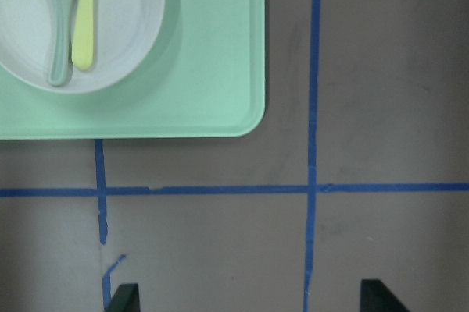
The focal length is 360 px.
For the TCP to reach the plate at 9,9, what translation is needed in the TCP frame? I need it in metres. A rough figure will do. Answer in a sentence. Head 0.24 meters left, 0.19 meters up and 0.24 meters forward.
